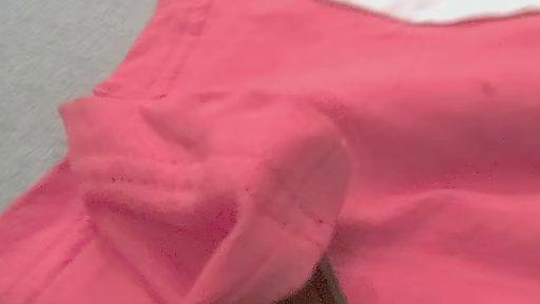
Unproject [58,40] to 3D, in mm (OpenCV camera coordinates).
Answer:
(-99, -52, 252)

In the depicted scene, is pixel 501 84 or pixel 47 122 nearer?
pixel 501 84

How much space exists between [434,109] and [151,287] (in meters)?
0.063

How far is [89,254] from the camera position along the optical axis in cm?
10.1

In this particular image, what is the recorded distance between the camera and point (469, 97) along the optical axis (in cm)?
9.9

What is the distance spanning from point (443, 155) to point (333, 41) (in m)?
0.044

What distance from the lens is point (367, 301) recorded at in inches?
3.50

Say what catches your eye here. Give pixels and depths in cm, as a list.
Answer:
- garment (447, 207): 9.4 cm

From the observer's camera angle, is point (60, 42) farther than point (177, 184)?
Yes

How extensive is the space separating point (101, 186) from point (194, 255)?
0.023m

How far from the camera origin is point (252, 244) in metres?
0.075

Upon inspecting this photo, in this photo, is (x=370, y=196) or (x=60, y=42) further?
(x=60, y=42)

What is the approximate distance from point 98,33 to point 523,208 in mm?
209

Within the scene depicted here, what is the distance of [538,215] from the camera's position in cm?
8.9

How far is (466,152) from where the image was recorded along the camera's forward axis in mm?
99

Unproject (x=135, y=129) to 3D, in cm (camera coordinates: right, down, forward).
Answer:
(-2.8, -0.5, 10.9)

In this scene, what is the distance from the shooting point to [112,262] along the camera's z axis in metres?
0.099

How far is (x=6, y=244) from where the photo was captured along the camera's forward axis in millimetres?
104
